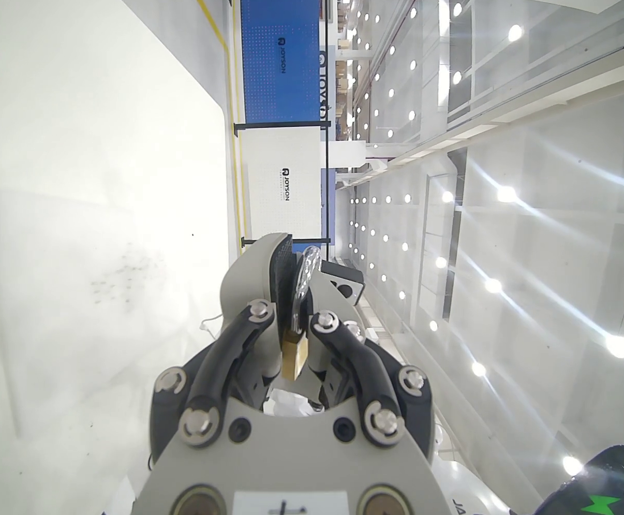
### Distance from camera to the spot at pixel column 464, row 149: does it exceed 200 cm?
Yep.

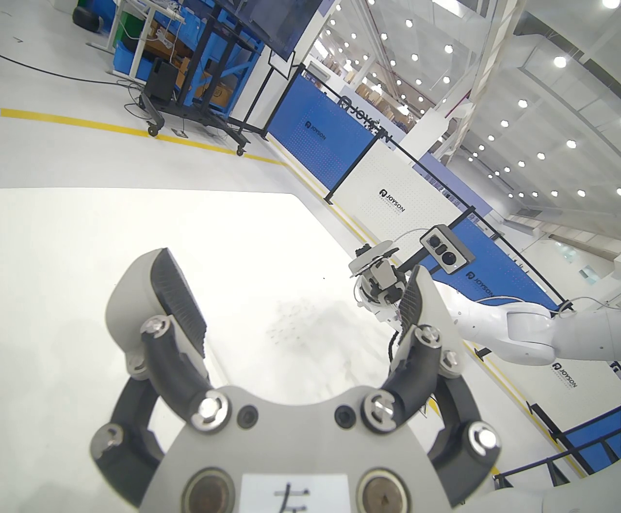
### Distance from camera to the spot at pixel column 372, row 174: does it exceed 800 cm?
Nope.

